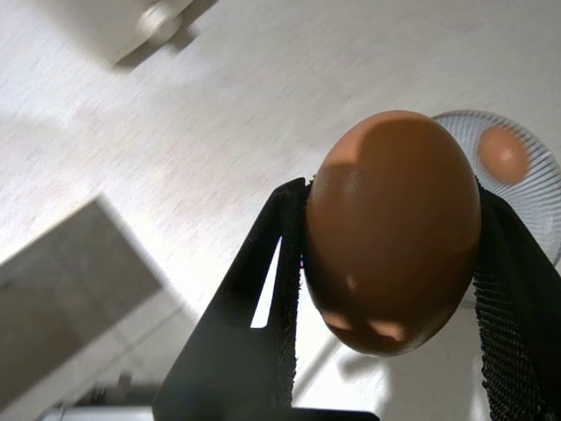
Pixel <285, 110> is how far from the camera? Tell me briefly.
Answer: It's about 43 centimeters away.
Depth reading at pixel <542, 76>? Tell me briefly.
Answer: Around 43 centimeters.
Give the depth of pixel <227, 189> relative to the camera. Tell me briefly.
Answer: 41 centimeters or so.
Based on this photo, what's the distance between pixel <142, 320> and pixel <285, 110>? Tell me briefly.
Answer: They're about 22 centimeters apart.
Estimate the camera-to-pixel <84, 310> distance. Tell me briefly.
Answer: Roughly 40 centimeters.
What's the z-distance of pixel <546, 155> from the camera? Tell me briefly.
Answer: Close to 40 centimeters.
